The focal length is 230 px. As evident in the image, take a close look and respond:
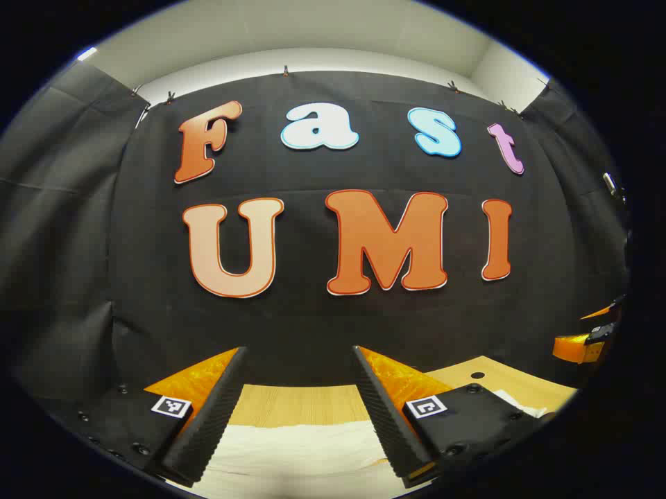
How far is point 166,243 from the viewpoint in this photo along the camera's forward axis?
0.50 meters

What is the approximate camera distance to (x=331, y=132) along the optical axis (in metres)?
0.56

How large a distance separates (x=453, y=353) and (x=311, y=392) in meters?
0.53

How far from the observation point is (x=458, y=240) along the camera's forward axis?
0.58m

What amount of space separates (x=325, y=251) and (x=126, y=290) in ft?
2.11

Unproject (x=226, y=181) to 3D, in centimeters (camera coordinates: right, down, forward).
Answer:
(-29.1, -21.9, 54.2)

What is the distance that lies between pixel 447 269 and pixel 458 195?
9.76 inches

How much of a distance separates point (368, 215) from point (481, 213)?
0.38 m

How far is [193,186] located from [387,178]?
54.8 centimetres

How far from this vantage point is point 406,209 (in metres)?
0.56

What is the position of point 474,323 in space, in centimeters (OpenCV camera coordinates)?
(51.6, 28.7, 63.6)

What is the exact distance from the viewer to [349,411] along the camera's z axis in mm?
492

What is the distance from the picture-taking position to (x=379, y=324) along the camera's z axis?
0.59 meters

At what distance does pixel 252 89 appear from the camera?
1.831 feet

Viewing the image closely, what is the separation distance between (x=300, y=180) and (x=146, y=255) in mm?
517

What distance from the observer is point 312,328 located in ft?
1.90

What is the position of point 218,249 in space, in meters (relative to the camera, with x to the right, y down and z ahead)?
(-0.300, -0.002, 0.526)

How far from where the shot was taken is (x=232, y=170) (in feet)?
1.79
